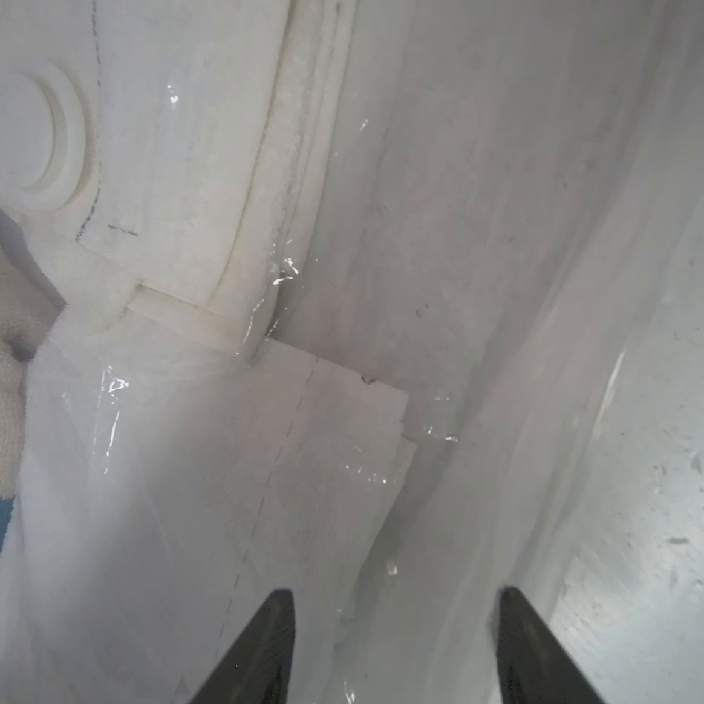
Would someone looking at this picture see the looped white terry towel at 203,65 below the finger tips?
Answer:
No.
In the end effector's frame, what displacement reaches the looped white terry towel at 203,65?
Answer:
1.9 inches left, 4.2 inches up and 3.3 inches forward.
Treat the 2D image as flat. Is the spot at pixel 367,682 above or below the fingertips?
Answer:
Below.
